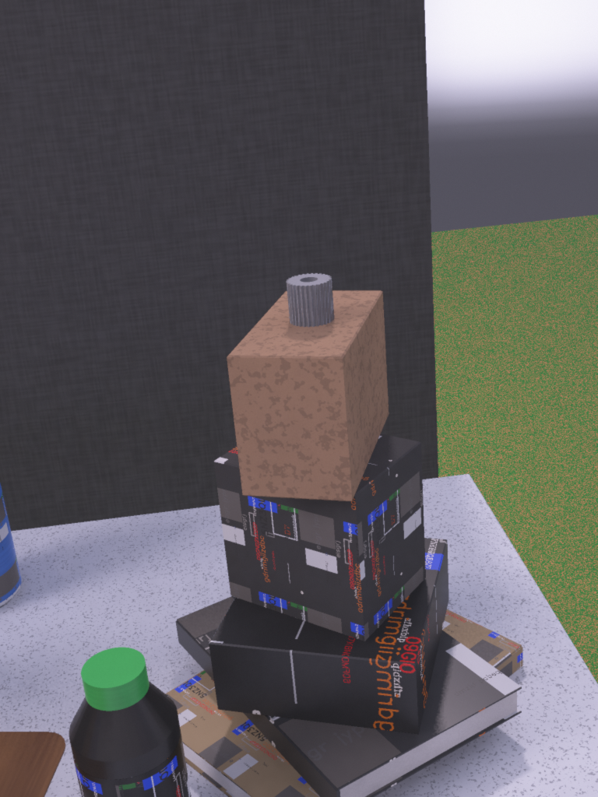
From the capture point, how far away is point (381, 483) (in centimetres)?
49.9

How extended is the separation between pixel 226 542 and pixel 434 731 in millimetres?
148

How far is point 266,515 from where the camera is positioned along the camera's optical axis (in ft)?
1.702

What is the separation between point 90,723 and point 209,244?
53.4 cm

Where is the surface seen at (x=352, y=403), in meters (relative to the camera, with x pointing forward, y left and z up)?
(0.466, -0.025, -0.002)

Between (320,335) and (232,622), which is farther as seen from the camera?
(232,622)

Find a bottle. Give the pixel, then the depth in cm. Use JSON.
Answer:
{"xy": [126, 732], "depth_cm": 45.3}

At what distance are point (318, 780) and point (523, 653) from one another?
0.588 feet

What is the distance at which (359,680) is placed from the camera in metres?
0.505

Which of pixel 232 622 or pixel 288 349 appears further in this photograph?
pixel 232 622

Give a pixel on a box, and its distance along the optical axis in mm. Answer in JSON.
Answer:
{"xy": [310, 399], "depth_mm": 456}

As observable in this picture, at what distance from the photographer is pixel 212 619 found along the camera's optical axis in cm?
61.9

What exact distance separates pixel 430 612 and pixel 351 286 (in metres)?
0.456

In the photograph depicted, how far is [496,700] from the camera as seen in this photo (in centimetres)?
52.8

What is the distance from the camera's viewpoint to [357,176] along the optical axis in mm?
895

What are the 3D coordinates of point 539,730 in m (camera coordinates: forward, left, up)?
(0.551, -0.134, -0.185)

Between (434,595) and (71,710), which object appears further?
(71,710)

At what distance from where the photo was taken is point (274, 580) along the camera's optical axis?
53.4 centimetres

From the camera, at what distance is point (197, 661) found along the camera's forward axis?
606 millimetres
